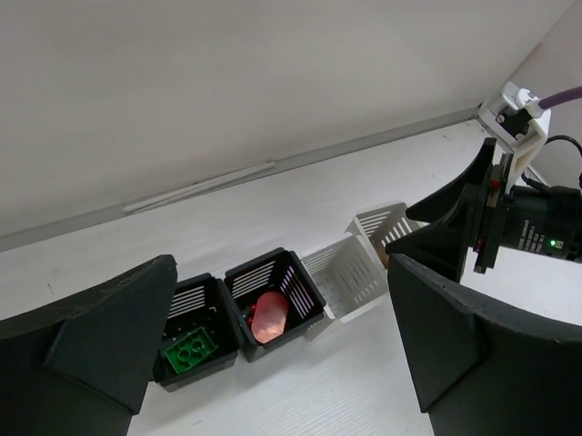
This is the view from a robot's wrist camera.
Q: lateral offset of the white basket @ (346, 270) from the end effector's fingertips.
It comes to 2.9 in to the right.
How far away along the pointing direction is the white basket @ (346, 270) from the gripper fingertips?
Around 6.2 in to go.
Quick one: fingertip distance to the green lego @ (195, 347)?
Around 12.1 in to the green lego @ (195, 347).
